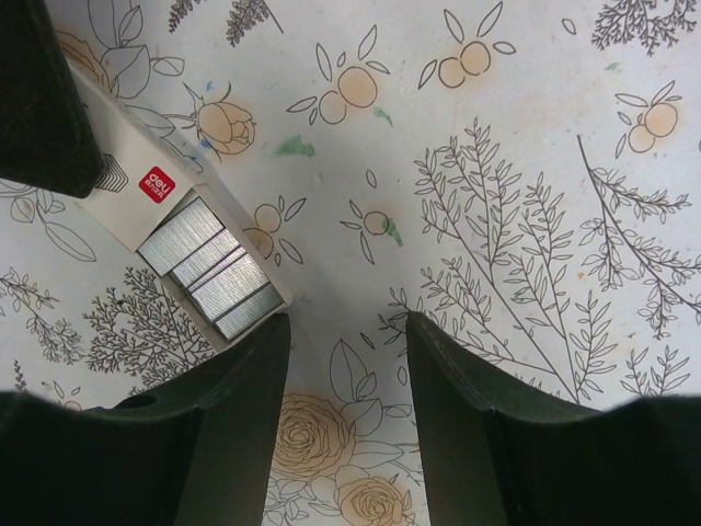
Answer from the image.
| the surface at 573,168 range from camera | 13.7 centimetres |
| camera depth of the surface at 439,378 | 9.4 centimetres |
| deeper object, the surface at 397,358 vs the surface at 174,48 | The surface at 397,358 |
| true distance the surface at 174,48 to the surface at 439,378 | 12.5 centimetres |
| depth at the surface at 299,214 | 14.4 centimetres |
